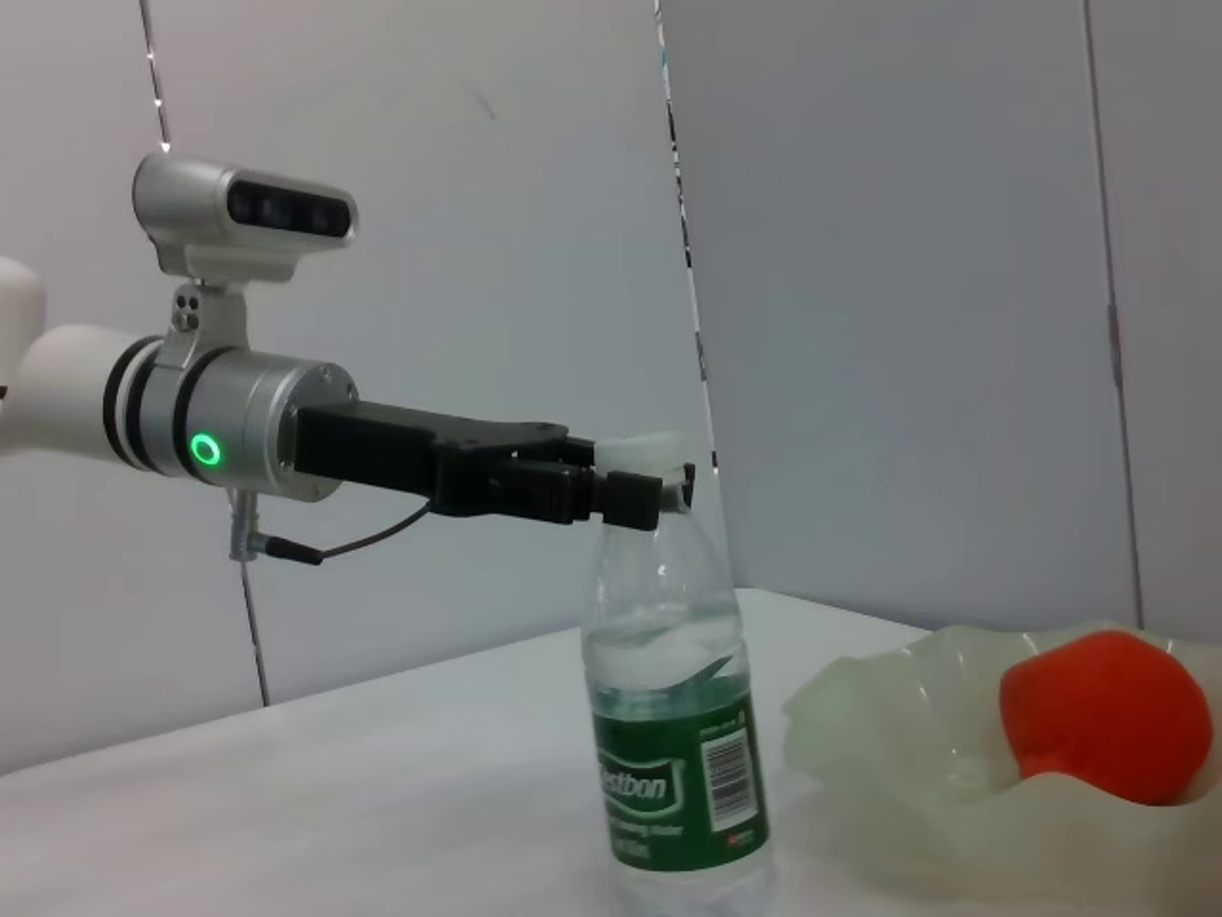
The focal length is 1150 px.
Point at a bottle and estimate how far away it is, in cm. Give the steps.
Position in the image: (669, 679)
Opposite edges: (588, 690), (747, 669)
Size in pixels = √((747 - 588)² + (690 - 669)²) = 160 px
Actual size ≈ 5.8 cm
Depth = focal length × actual size / size in pixels = 1150 × 5.8 / 160 = 41.7 cm
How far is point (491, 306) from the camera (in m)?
0.92
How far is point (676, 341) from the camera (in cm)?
100.1
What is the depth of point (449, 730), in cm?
74.7
